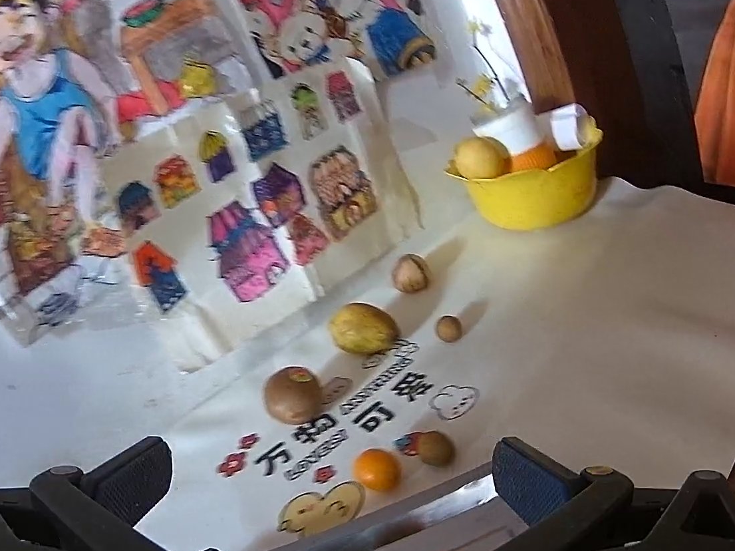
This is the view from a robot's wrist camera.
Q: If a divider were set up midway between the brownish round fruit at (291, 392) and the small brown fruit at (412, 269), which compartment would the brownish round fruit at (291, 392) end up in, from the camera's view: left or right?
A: Left.
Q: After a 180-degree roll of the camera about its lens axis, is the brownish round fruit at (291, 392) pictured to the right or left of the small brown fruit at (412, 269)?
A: Right.
